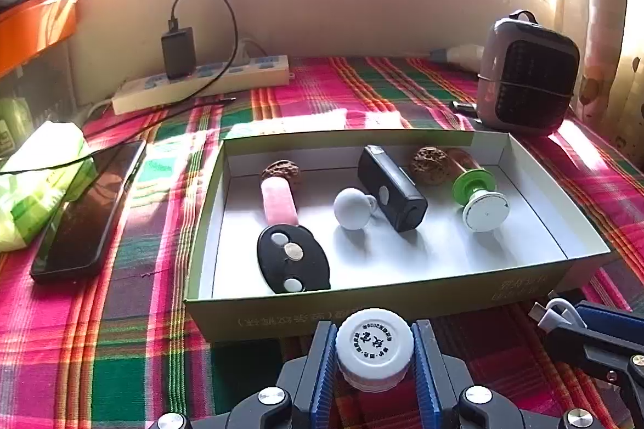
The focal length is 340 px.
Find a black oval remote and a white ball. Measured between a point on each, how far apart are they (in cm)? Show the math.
Black oval remote: at (292, 261), depth ≈ 16.8 cm
White ball: at (352, 207), depth ≈ 20.3 cm
Difference across the image ≈ 4.2 cm
Depth difference = 20.3 − 16.8 = 3.5 cm
Distance = √(difference across the image² + depth difference²) = √(4.2² + 3.5²) = 5.5 cm
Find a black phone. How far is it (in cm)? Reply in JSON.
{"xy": [85, 236], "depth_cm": 18.1}
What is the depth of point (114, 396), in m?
0.122
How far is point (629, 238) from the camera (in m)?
0.249
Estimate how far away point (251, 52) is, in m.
0.444
